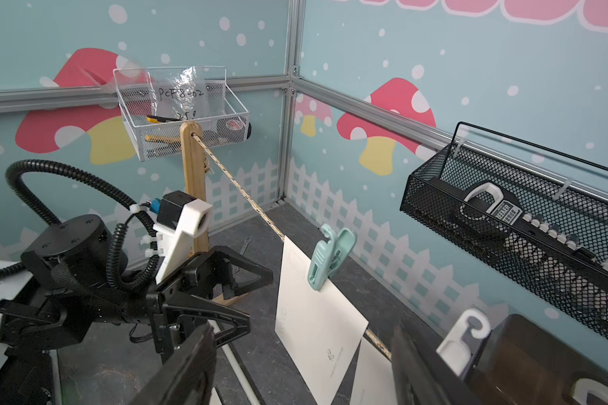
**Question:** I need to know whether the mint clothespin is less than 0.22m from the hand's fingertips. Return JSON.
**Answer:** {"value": true}

